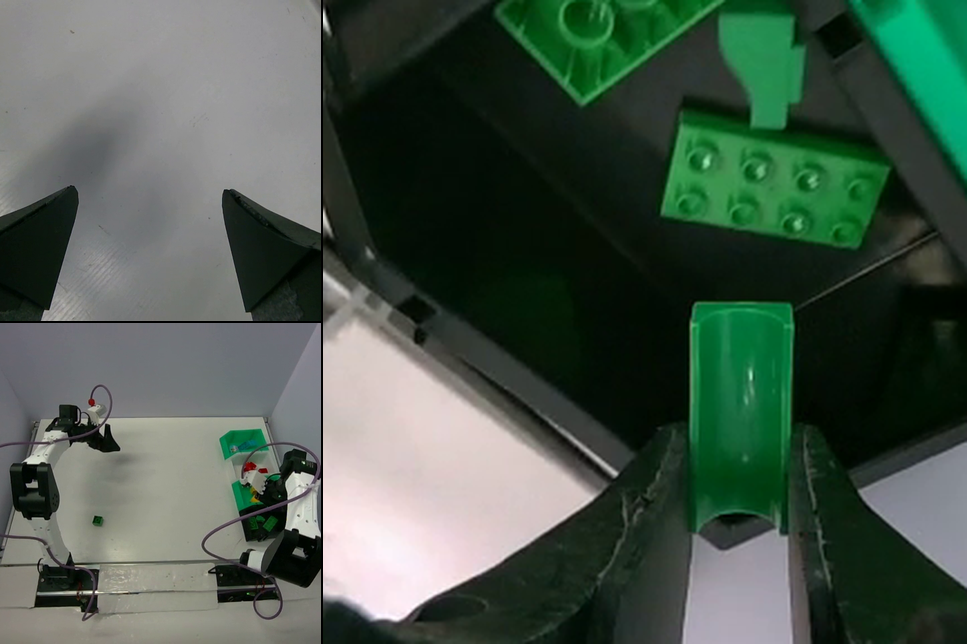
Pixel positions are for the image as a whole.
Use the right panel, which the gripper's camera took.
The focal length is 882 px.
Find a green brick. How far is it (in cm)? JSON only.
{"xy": [735, 376], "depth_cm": 13.7}
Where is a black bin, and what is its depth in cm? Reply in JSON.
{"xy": [465, 227], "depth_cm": 22.1}
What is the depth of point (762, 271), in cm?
29.4
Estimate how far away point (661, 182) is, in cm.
26.7
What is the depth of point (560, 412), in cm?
22.6
